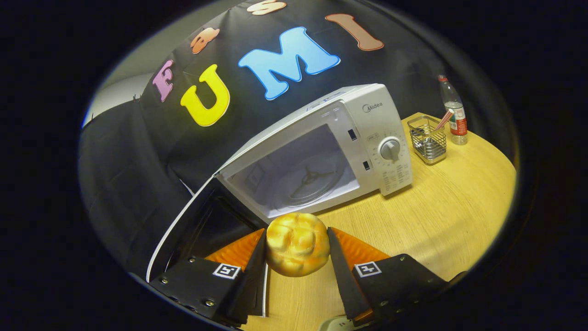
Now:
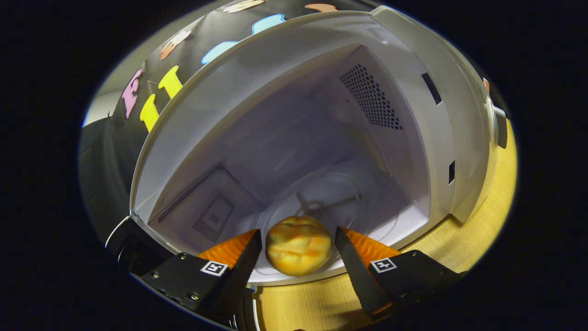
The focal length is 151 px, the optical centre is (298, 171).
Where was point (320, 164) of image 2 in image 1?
[321, 152]
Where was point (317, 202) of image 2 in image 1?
[315, 172]
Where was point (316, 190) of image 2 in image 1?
[316, 165]
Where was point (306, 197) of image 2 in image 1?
[310, 169]
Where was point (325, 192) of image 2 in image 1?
[320, 167]
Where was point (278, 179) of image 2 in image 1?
[296, 158]
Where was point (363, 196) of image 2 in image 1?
[336, 170]
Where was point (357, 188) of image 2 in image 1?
[335, 166]
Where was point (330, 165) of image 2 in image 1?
[326, 153]
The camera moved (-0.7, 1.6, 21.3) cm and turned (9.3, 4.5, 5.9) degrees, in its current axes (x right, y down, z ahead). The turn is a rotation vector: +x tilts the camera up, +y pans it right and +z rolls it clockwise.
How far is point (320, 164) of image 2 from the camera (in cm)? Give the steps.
Same point in image 1: (321, 152)
Lens distortion: small
With the camera's turn undone = (321, 152) rotated by (-9.3, -4.5, -5.9) degrees = (308, 175)
Shift in x = 308 - 320 = -12 px
Pixels from centre = 308 - 298 = 10 px
Depth = (focal length · move right - pixels from centre · move ahead) / shift = (151 · (-0.7) - 10 · 21.3) / (-12) = (-105.7 - 213) / (-12) = -318.7 / (-12) = 26.6 cm
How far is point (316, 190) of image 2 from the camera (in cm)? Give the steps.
Same point in image 1: (316, 165)
Lens distortion: small
With the camera's turn undone = (316, 165) rotated by (-9.3, -4.5, -5.9) degrees = (305, 188)
Shift in x = 305 - 316 = -11 px
Pixels from centre = 305 - 298 = 7 px
Depth = (focal length · move right - pixels from centre · move ahead) / shift = (151 · (-0.7) - 7 · 21.3) / (-11) = (-105.7 - 149.1) / (-11) = -254.8 / (-11) = 23.2 cm
